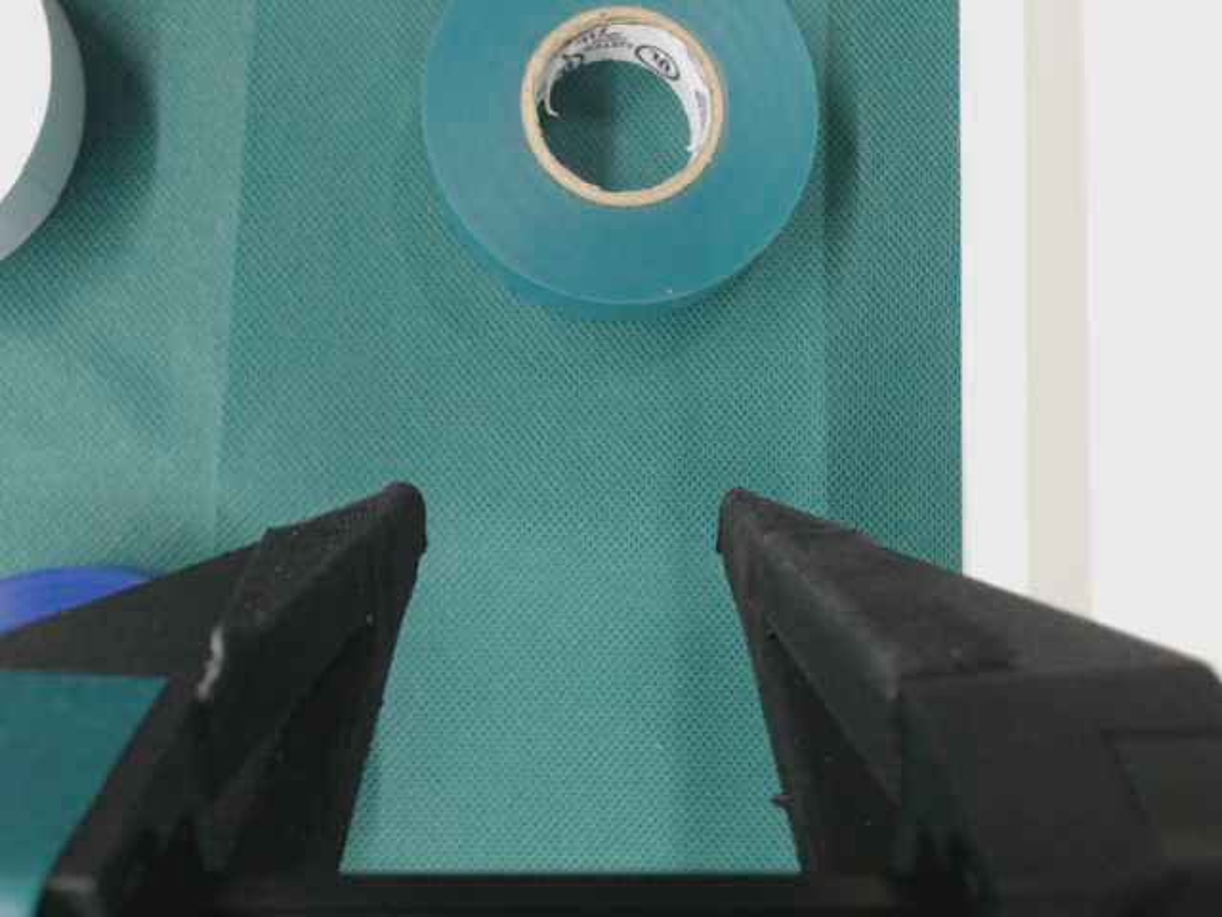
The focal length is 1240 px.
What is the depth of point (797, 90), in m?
0.227
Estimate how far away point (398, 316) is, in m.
0.235
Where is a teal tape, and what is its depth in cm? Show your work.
Location: (596, 258)
Endpoints: (430, 159), (812, 159)
Size in pixels = 812 − 430 = 382 px
True size ≈ 6.9 cm
Depth = focal length × true size / size in pixels = 1240 × 6.9 / 382 = 22.4 cm
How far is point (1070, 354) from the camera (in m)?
0.246
